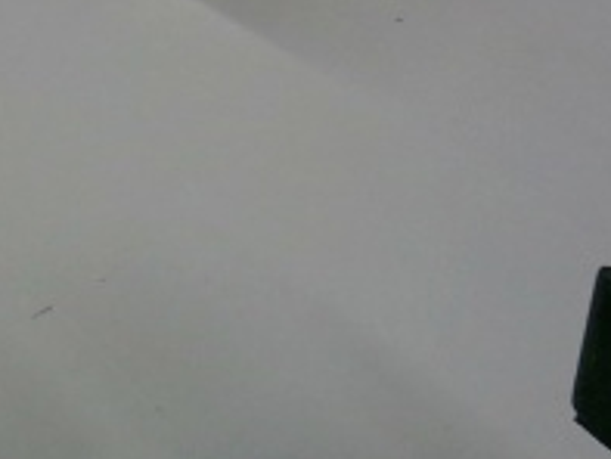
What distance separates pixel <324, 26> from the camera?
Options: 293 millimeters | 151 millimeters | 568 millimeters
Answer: 293 millimeters
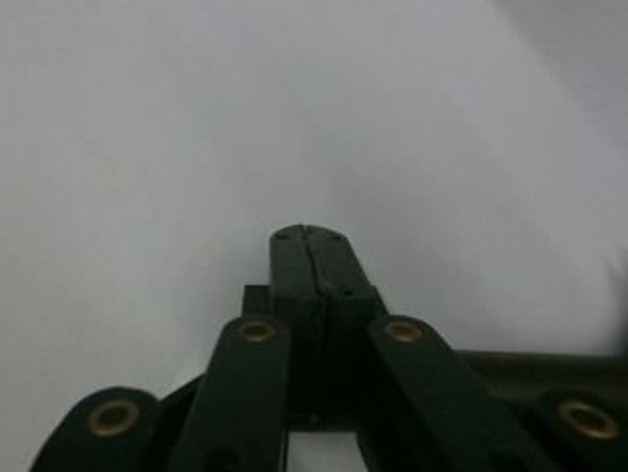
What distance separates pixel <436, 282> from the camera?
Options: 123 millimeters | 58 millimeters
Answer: 123 millimeters
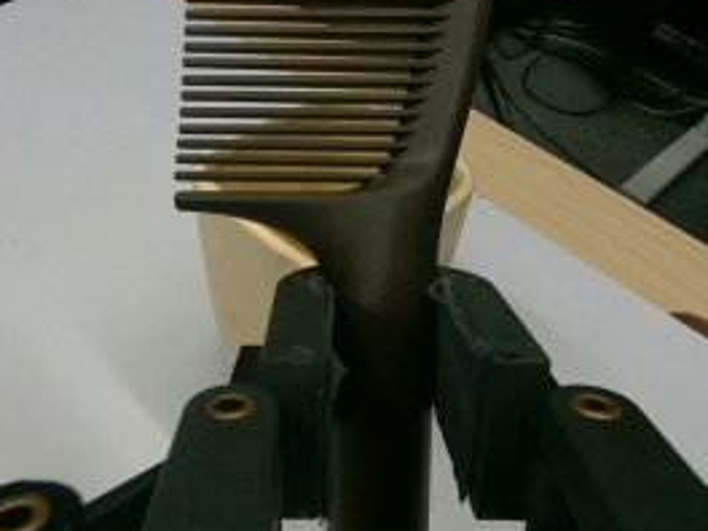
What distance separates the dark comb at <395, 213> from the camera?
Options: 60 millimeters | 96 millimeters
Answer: 96 millimeters
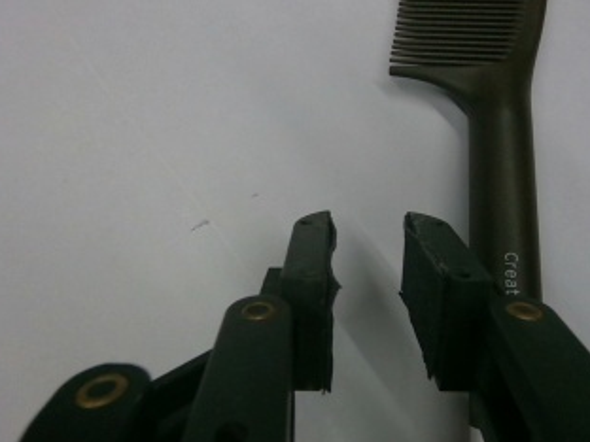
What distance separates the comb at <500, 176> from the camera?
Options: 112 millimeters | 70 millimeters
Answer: 112 millimeters
